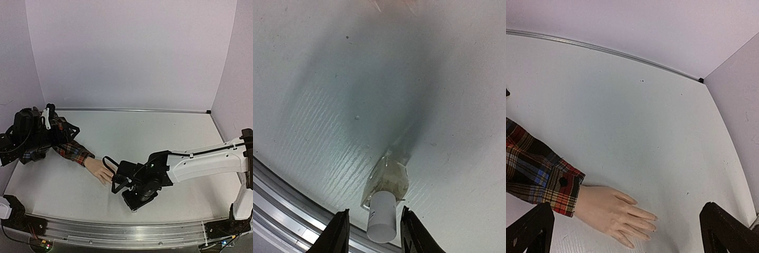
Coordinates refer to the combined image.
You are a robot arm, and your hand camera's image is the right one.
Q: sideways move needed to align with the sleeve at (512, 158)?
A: Approximately 17.7 cm left.
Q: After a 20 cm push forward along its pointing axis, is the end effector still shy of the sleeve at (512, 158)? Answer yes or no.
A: no
